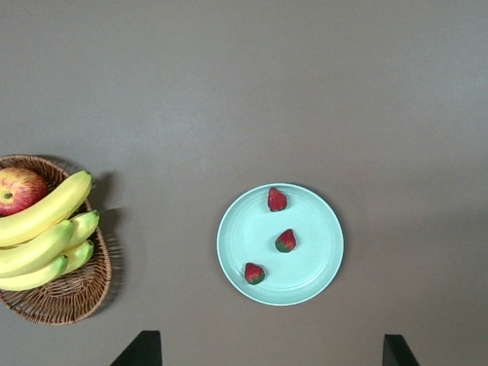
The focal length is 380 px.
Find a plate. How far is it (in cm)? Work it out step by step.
Position in the image: (244, 234)
Opposite edges: (216, 244), (344, 244)
Apparent size = 344 - 216 = 128 px
Real size ≈ 20.2 cm
Distance from the camera = focal length · real size / apparent size = 380 · 20.2 / 128 = 60.0 cm
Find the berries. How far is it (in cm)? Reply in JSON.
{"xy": [277, 200], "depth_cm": 58.1}
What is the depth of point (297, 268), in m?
0.62
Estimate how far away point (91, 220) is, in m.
0.56
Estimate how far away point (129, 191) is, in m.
0.60
